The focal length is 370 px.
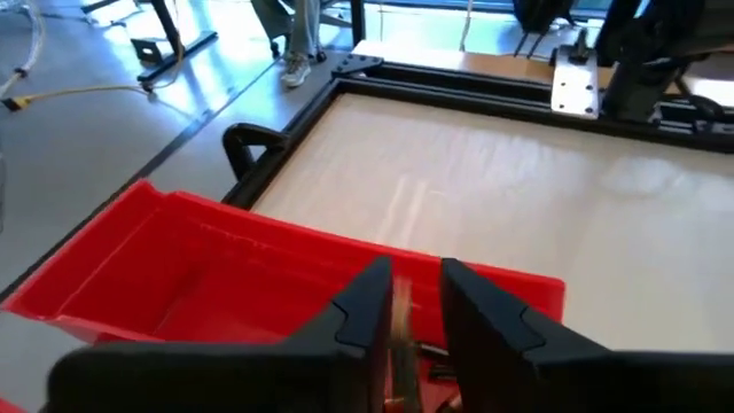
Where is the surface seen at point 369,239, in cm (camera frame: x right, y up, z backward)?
(0.0, -2.6, -34.2)

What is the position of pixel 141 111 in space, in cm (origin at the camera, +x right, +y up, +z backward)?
(-132.1, 57.0, -212.6)

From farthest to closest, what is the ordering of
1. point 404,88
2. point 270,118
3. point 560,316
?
point 270,118 > point 404,88 > point 560,316

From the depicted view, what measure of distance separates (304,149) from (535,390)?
40.8 cm

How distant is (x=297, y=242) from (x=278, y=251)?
0.075 feet

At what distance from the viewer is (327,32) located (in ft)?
8.49

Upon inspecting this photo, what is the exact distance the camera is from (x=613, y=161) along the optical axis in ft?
1.30

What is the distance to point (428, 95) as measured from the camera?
18.83 inches

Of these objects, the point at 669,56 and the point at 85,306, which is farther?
the point at 669,56

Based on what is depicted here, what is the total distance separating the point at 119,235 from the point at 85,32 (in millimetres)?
3731

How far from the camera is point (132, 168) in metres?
1.79

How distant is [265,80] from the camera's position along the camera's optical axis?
229.2 cm

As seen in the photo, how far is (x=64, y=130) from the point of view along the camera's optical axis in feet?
6.70

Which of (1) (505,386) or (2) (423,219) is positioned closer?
(1) (505,386)

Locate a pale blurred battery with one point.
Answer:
[401,334]

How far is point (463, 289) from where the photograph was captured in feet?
0.27

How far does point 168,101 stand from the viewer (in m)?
2.19

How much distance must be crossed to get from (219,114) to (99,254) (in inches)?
80.01
